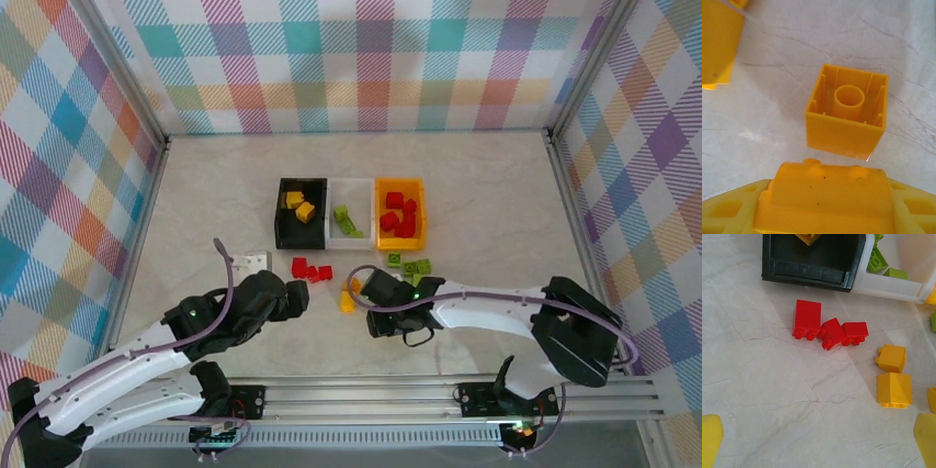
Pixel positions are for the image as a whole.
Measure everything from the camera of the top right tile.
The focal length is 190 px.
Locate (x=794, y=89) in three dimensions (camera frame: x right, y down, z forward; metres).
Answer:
(-0.013, -0.015, 0.106)

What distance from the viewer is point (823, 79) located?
0.291ft

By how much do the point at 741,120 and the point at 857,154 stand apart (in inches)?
2.81

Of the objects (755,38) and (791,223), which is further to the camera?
(755,38)

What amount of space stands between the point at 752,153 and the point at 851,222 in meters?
0.076

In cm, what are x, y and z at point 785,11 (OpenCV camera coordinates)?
(-1.8, -5.4, 9.9)

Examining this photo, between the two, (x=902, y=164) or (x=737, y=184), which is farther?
(x=737, y=184)

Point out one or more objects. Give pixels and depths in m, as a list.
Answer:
- yellow brick (827, 192): 0.068 m

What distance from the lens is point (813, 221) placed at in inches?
2.52

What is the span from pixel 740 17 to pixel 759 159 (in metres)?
0.080

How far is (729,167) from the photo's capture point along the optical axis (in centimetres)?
12.3

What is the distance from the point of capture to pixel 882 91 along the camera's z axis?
0.084 metres

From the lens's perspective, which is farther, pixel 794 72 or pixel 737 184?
pixel 737 184

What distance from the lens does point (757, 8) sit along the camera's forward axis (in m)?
0.101

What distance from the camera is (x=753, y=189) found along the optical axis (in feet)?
0.265

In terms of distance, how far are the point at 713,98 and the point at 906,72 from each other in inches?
4.33

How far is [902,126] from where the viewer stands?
99 millimetres

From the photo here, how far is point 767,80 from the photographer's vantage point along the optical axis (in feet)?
0.352
